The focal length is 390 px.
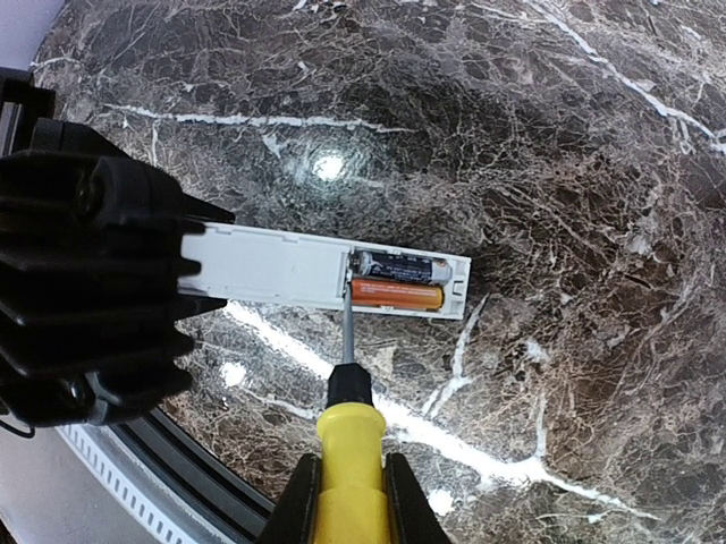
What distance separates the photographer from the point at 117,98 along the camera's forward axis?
276 mm

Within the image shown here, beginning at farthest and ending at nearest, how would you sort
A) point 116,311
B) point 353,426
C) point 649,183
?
point 649,183
point 353,426
point 116,311

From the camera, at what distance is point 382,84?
208mm

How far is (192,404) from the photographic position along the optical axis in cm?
24.0

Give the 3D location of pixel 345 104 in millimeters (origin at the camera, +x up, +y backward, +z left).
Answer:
(98, -214, 4)

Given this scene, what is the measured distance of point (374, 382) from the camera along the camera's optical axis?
0.20 metres

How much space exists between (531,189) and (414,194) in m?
0.06

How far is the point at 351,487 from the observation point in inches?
2.93

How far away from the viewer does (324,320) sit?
21.4 centimetres

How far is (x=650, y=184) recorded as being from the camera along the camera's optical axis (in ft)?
0.54

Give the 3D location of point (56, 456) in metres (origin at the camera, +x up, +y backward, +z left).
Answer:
(-0.193, -0.295, 0.311)

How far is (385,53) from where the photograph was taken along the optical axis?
8.17 inches

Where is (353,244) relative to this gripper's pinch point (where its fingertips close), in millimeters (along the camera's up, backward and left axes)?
(63, -63, 0)

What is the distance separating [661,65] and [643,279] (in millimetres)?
132

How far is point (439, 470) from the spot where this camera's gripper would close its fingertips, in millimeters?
124

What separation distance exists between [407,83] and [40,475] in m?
0.54

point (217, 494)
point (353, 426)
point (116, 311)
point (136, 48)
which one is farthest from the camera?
point (136, 48)

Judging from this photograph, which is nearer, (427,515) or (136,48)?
(427,515)

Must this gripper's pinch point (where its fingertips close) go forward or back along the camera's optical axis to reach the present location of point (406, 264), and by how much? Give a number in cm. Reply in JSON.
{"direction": "forward", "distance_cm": 7.0}

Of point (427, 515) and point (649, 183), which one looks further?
point (649, 183)

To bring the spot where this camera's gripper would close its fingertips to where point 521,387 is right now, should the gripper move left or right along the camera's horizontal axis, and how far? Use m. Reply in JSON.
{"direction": "right", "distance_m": 0.087}

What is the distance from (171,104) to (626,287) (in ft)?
1.05

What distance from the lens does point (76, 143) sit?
8.6 centimetres

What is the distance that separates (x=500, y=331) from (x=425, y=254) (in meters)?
0.06

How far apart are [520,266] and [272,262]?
0.398 ft

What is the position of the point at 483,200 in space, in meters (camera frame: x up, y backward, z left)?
(0.038, -0.191, -0.068)
